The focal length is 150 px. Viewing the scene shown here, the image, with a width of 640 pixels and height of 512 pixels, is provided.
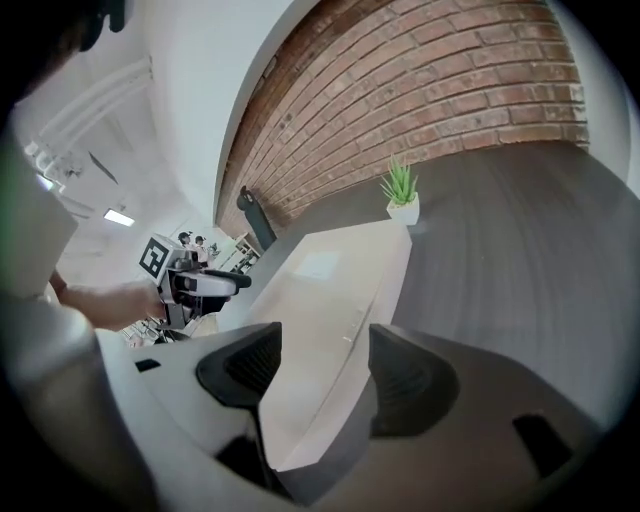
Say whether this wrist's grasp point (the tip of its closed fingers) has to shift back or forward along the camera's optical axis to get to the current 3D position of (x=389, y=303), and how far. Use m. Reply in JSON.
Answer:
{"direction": "forward", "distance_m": 0.060}

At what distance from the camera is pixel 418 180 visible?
0.368 meters

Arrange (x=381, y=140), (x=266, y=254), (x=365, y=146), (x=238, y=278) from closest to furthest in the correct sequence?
(x=238, y=278)
(x=381, y=140)
(x=365, y=146)
(x=266, y=254)

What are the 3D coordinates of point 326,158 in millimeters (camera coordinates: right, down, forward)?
(20, -448, 659)

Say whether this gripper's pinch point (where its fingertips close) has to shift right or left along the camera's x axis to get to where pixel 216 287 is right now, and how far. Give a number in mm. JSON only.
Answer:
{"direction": "left", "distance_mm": 157}

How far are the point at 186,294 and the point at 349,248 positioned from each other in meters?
0.322

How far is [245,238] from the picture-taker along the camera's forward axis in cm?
258.0

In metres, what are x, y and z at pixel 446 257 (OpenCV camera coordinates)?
(0.176, 0.009, 0.179)

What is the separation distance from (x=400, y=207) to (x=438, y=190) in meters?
0.145

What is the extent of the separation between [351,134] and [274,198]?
33.29 inches

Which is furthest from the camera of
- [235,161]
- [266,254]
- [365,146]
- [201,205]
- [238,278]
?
[201,205]

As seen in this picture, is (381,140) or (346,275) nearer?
(346,275)

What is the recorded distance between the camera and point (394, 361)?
6.1cm

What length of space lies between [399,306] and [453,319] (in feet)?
0.223

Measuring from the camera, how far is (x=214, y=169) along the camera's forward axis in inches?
42.19

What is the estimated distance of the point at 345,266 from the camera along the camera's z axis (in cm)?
21.1

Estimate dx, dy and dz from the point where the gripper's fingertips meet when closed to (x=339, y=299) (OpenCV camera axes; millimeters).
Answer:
(27, 4, 67)

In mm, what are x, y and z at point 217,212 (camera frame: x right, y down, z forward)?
(-2164, -801, 2690)

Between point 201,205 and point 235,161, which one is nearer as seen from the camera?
point 235,161

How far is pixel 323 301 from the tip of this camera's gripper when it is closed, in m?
0.081

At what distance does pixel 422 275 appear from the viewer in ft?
0.612

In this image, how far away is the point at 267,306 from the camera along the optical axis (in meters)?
0.250

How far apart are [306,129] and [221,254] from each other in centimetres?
169.8

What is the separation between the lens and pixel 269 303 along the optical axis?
0.257 meters

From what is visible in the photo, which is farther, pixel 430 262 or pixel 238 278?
pixel 238 278

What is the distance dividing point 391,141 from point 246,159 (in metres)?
1.026

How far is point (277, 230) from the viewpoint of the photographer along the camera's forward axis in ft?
5.377
